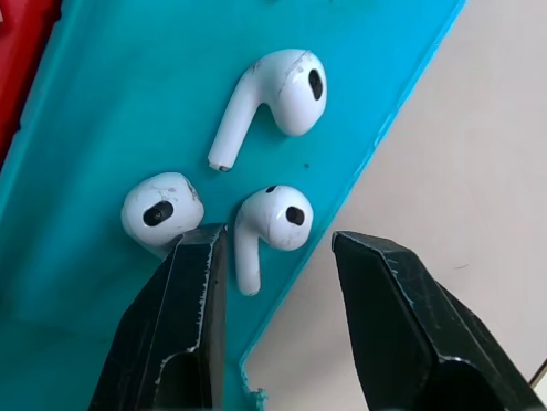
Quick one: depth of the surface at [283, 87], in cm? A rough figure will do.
about 9 centimetres
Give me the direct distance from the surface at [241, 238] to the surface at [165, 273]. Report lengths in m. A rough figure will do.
about 0.03 metres
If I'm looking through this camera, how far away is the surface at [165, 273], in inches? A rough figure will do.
about 3 inches
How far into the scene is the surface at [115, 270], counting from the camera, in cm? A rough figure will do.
about 10 centimetres
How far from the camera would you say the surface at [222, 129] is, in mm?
about 96 millimetres
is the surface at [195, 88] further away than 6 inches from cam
no
